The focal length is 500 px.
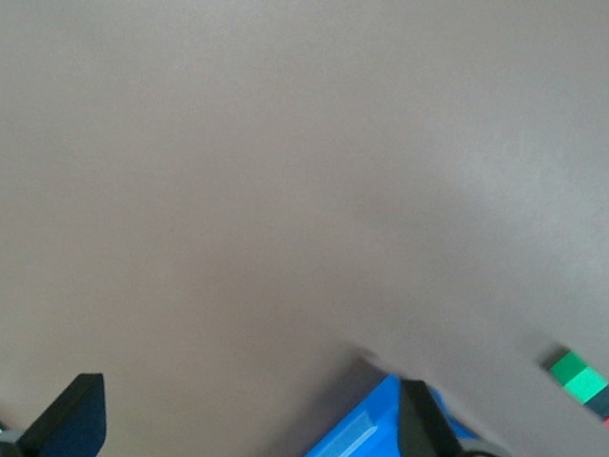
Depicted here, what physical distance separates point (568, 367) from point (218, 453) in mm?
417

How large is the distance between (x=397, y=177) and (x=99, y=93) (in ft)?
1.019

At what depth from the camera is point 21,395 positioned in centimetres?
60.0

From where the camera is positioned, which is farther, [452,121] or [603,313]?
[603,313]

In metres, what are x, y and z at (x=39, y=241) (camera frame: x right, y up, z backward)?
(-0.296, -0.014, -0.542)

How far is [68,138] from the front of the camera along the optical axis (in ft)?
1.659

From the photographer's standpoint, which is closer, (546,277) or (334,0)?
(334,0)

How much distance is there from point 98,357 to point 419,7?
513 mm

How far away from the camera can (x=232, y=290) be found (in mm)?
551

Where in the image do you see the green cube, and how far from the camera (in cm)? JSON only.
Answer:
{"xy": [569, 375], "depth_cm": 55.1}

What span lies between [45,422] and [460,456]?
3.85 inches

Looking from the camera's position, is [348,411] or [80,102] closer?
[80,102]

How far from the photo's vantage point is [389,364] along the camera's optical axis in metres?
0.568

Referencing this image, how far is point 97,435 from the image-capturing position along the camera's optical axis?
0.479ft

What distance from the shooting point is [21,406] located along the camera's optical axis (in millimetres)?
603

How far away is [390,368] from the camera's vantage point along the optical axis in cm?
57.0

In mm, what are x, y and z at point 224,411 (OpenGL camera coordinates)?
(-96, -218, -594)

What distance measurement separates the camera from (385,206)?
1.695ft
